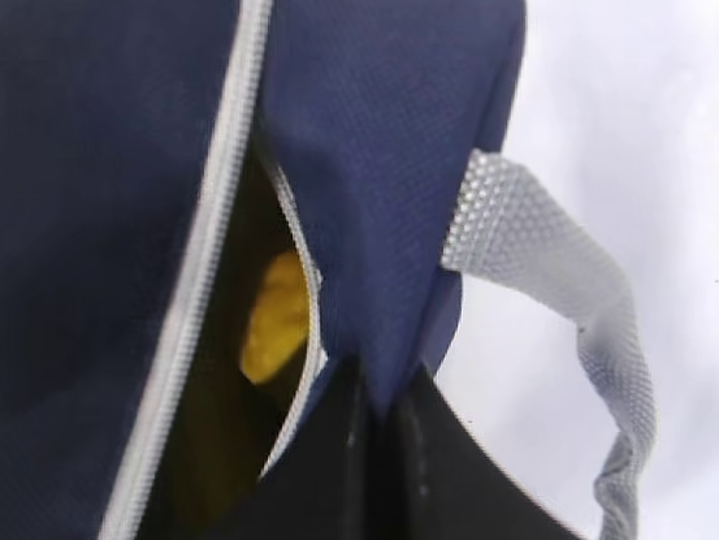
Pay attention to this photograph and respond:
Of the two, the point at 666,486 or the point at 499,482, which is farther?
the point at 666,486

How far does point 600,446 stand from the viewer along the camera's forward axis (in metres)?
0.32

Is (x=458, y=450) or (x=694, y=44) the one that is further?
(x=694, y=44)

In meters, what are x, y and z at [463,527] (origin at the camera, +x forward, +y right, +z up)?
(0.068, 0.011, -0.027)

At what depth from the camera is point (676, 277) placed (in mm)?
324

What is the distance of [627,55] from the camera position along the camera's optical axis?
337 mm

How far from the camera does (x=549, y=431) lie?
0.32 m

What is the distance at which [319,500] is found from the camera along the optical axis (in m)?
0.07

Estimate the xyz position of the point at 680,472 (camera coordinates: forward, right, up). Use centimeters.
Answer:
(31.6, 16.0, -10.1)

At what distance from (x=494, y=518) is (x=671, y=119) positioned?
32.0 centimetres

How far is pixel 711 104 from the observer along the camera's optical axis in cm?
33.0

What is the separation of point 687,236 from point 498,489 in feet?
0.97

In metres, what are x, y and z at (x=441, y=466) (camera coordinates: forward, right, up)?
(0.080, 0.010, -0.025)

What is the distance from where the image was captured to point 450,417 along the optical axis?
9.3 cm

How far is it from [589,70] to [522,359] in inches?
6.23

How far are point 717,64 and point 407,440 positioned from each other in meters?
0.33

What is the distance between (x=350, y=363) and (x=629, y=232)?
0.26m

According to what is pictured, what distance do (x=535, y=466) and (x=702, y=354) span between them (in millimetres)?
102

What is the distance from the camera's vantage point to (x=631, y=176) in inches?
13.01

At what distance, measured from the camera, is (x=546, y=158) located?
0.34m

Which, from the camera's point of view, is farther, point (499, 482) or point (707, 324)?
point (707, 324)
